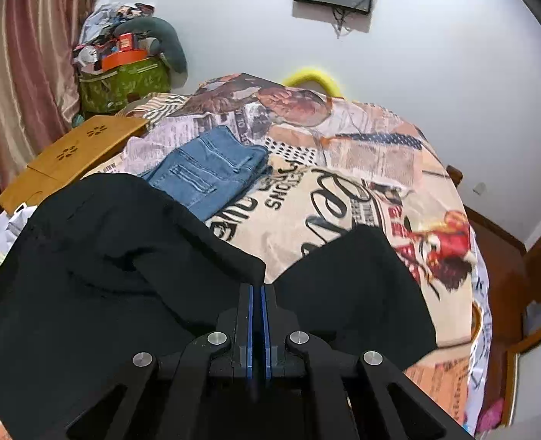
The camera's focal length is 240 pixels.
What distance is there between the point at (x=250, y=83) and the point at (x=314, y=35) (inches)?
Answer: 30.9 inches
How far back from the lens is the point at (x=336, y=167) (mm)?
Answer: 480 millimeters
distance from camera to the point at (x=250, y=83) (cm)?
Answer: 59.9 centimeters
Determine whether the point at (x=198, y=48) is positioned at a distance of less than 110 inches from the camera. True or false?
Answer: true
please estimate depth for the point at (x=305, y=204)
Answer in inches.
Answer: 12.6 inches
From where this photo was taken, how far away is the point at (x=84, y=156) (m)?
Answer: 0.496 meters
